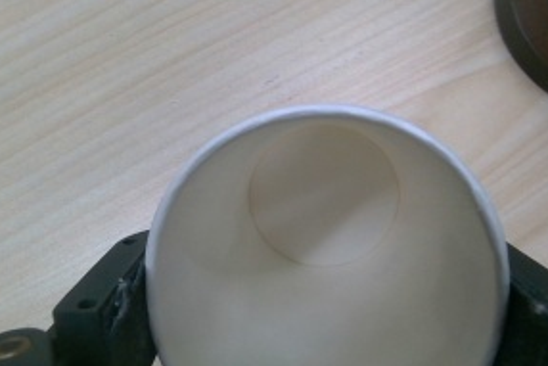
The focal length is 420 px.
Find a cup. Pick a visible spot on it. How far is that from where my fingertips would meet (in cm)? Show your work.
Where the fingertips would meet: at (302, 255), depth ≈ 11.4 cm
Cup: at (326, 267), depth ≈ 13.8 cm
Ahead = object depth − fingertip depth = 13.8 − 11.4 = 2.4 cm
Right of the fingertips ≈ 1.0 cm
Down from the fingertips ≈ 0.5 cm
Distance = √(ahead² + right² + down²) = √(2.4² + 1.0² + 0.5²) = 2.6 cm
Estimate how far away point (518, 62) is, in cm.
17.5
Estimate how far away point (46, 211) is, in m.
0.165
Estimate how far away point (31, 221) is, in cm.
16.4
